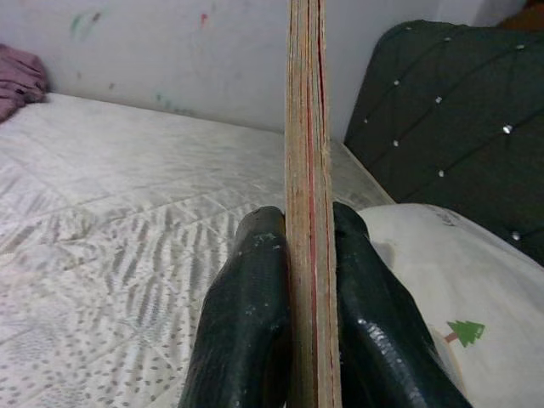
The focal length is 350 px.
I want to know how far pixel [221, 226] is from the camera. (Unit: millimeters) That's 820mm.
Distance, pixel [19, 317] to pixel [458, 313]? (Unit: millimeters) Around 664mm, point to point.
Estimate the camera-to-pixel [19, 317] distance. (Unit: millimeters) Maybe 512mm.
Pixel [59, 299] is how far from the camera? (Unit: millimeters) 550mm from the camera.
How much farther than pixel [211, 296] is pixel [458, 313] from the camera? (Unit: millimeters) Close to 465mm.
